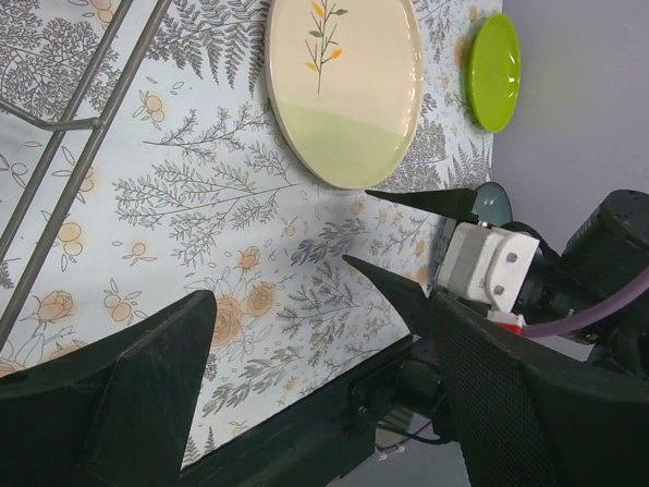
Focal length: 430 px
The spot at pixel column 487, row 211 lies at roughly 62.9 cm from the camera.
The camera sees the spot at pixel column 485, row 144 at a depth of 62.2 cm.
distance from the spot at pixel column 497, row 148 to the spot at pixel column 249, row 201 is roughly 48.6 cm
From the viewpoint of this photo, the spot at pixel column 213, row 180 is 31.1 cm away.
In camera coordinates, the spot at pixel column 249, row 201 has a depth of 33.6 cm.
